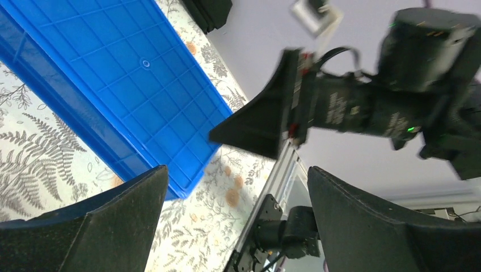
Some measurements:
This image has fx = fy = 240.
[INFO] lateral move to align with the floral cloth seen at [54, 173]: 22 cm to the left
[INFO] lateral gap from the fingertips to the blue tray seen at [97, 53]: 17 cm to the left
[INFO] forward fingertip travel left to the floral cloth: 7 cm
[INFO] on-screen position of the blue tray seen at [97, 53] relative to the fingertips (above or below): above
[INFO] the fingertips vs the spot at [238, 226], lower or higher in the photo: higher
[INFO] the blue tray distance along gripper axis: 18 cm
